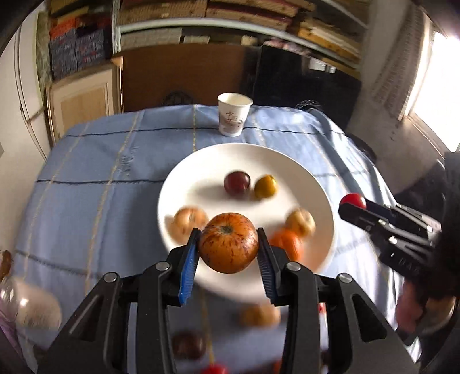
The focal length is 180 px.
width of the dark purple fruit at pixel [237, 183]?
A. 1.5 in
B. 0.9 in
A. 1.5 in

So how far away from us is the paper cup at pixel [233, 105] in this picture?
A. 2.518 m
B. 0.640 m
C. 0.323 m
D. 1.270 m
C. 0.323 m

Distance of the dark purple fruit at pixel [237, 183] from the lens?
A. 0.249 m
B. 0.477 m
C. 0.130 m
A. 0.249 m

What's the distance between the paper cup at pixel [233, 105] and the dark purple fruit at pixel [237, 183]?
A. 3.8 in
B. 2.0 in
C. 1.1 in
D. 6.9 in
D. 6.9 in

